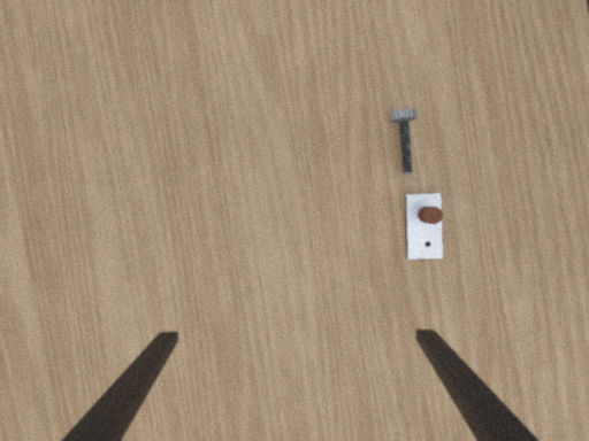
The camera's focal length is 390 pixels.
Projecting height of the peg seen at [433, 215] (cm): 2.8
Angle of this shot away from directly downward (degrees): 6
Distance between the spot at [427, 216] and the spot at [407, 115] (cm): 9.4
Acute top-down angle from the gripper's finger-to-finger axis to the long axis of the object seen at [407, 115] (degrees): 86
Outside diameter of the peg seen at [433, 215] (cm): 1.6
